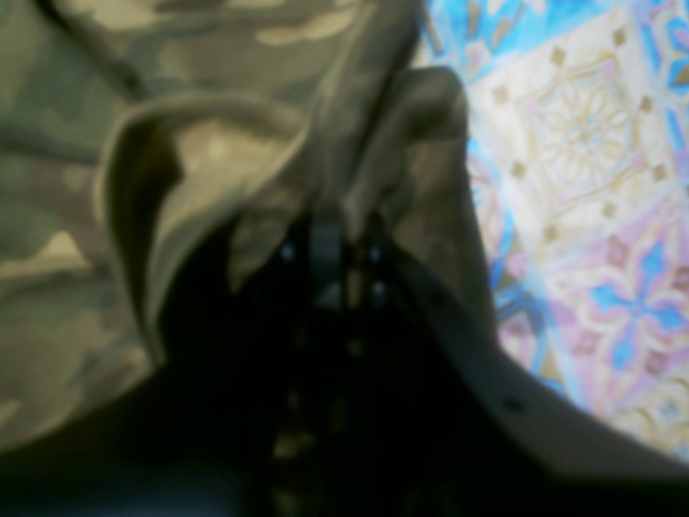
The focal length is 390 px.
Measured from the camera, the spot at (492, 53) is 167mm away.
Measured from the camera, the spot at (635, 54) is 180mm away.
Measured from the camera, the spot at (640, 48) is 180mm away.
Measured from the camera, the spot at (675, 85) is 185mm away.
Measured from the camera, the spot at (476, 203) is 168mm away.
